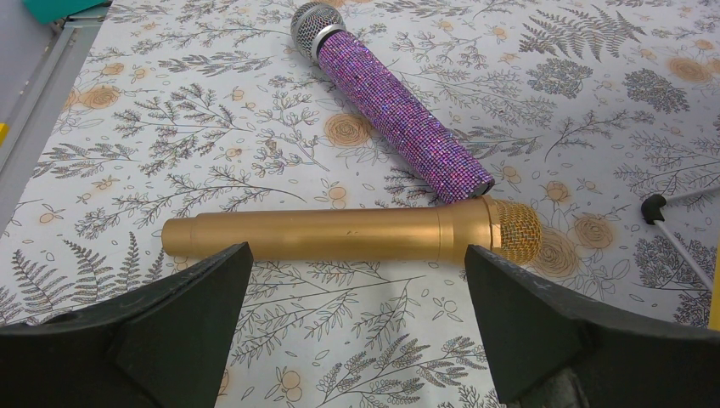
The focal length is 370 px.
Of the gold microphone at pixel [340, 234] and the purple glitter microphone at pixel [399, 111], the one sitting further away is the purple glitter microphone.
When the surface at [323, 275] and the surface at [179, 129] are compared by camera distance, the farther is the surface at [179, 129].
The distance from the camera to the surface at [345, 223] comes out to 22.4 cm.
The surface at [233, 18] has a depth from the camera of 39.1 cm.
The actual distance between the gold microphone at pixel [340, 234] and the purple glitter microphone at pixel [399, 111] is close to 10.9 cm.
